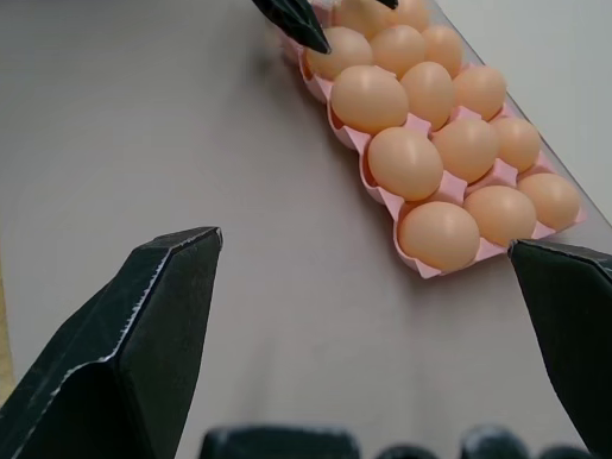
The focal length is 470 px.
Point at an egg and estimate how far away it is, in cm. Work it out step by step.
Location: (553, 195)
Endpoints: (537, 173), (571, 225)
Apparent size = sqrt((571 - 537)^2 + (225 - 173)^2) = 62 px
Actual size: about 3.9 cm
Distance = focal length * actual size / apparent size = 470 * 3.9 / 62 = 29.6 cm
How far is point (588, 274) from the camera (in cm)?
7.4
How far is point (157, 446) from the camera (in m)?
0.07
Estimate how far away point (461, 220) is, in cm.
24.8
